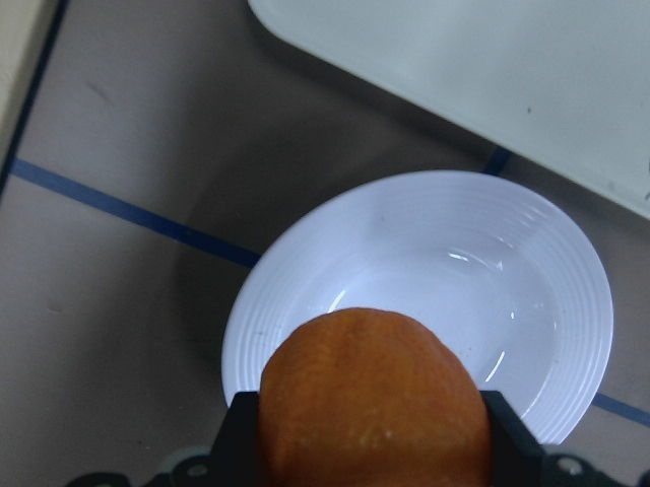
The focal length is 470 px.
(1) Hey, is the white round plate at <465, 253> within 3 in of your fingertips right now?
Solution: No.
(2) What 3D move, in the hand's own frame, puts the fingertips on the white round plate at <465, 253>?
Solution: It's 2.5 in right, 1.7 in up and 4.0 in forward.
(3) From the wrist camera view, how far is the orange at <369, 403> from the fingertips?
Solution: About 1.6 in straight-line.
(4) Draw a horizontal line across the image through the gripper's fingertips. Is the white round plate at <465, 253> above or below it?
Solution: The white round plate at <465, 253> appears above the gripper's fingertips in the image.
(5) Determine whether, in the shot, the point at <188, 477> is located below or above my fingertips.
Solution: In the shot, the point at <188, 477> is below the fingertips.
